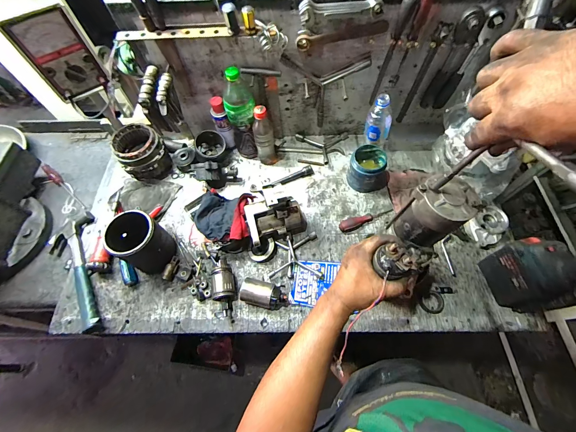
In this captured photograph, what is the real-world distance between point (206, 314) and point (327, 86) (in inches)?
25.05

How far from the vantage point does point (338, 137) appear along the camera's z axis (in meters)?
0.859

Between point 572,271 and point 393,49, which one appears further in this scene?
point 393,49

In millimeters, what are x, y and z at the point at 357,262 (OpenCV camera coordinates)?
(111, 74, 436)

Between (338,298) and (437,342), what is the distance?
117.4 cm

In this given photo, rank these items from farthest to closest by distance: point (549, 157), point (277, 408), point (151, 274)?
point (151, 274) → point (277, 408) → point (549, 157)

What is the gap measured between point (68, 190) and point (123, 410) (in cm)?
107.2

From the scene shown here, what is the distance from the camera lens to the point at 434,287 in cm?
64.9

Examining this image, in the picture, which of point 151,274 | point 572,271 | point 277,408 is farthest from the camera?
point 151,274

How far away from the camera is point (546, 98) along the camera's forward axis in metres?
0.215

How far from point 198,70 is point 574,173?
27.89 inches

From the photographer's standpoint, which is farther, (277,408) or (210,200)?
(210,200)

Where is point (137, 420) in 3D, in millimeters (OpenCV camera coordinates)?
(-689, 933, 1258)

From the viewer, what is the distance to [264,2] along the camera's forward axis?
0.545m

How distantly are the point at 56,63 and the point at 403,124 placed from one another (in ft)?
2.840

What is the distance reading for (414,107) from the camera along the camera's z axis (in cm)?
77.7

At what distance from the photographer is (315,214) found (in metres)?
0.752

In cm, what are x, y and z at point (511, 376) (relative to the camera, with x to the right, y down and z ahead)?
(102.3, 73.8, 126.0)

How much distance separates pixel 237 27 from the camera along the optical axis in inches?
21.45

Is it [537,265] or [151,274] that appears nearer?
[537,265]

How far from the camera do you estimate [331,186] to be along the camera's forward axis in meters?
0.795

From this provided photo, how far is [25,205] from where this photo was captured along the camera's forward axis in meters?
0.761

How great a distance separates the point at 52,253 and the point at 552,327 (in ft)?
5.753
